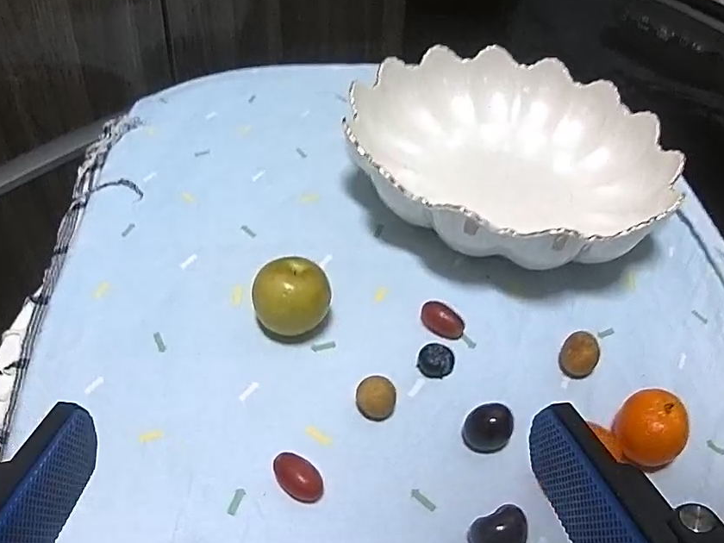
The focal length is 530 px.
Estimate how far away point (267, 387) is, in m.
0.30
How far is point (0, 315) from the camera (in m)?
0.65
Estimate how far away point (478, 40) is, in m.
0.72
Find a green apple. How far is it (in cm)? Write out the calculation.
Position in the image: (292, 294)
Edge pixels: (291, 257), (291, 337)
Apparent span = 337 - 257 = 80 px
Actual span ≈ 4.7 cm
Distance = focal length * actual span / apparent span = 530 * 4.7 / 80 = 31.1 cm
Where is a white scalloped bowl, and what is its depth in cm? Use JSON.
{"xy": [532, 165], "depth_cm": 44.7}
